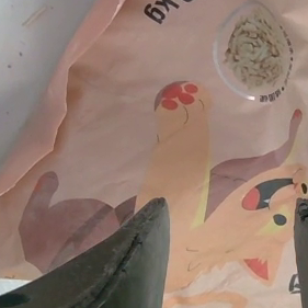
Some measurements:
> Is the surface at <83, 105> in excess of 100mm from the lens? Return a boolean.
True
> Measure the surface at <83, 105> to the surface at <46, 125>, straight line. (Unit: mm)
roughly 22mm
> How far is it from the surface at <194, 161> over to the surface at <275, 232>, in mm?
Approximately 80mm.
> Give the depth of the surface at <189, 221> relative to the camera. (Unit: mm)
About 265mm.
> How far are the surface at <2, 103> and the surface at <189, 221> from each other, in mm?
That's roughly 119mm.
> the depth at the surface at <46, 125>, in mm?
About 254mm.
> how far away is the surface at <275, 232> from the camera in this shot
(Unit: mm)
Maybe 288mm.
> What distance is the surface at <2, 103> from the camera at, in mm?
I'd say 269mm.
